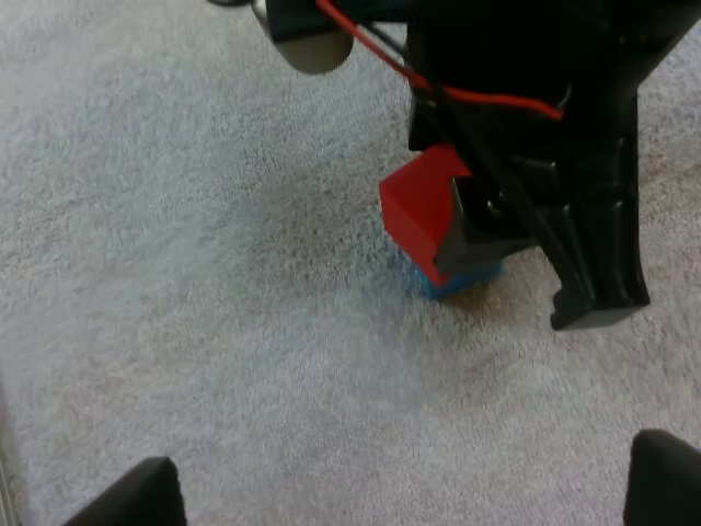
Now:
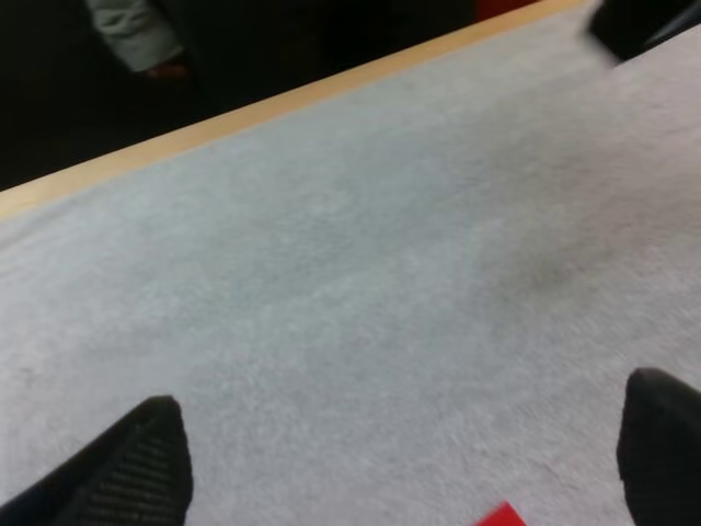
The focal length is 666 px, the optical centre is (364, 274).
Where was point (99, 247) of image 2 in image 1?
out of view
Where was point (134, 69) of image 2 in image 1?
out of view
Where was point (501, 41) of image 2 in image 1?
out of view
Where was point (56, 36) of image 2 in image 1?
out of view
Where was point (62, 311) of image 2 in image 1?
out of view
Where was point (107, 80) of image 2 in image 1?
out of view
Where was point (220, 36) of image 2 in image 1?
out of view
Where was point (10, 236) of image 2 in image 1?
out of view
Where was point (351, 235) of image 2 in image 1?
out of view
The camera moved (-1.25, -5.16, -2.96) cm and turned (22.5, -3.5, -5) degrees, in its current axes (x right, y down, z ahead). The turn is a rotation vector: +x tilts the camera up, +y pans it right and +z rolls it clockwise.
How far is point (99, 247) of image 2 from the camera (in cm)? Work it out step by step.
In image 1: out of view, so can't triangulate
Depth by eye ≈ 58.6 cm
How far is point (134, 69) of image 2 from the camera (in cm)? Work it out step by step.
In image 1: out of view, so can't triangulate
Depth by eye ≈ 82.3 cm
